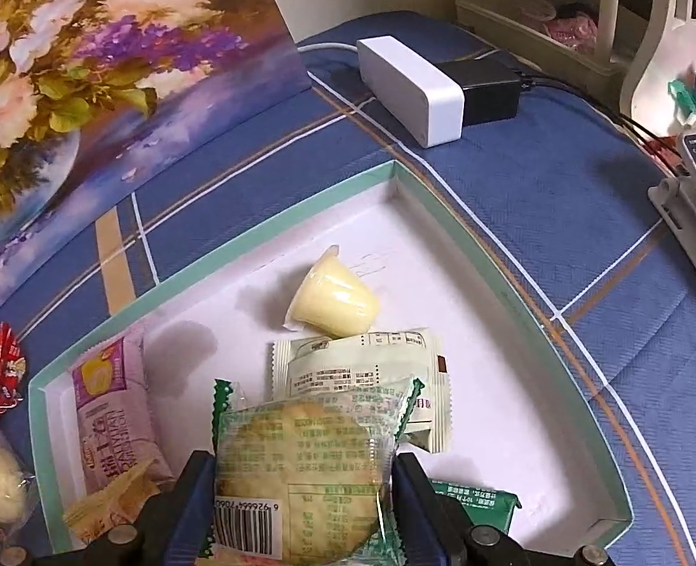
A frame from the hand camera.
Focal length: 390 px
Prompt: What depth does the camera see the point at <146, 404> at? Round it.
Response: I'd estimate 0.19 m.

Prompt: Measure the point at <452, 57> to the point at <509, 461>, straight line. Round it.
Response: Estimated: 0.36 m.

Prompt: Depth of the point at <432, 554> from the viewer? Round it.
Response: Around 0.07 m.

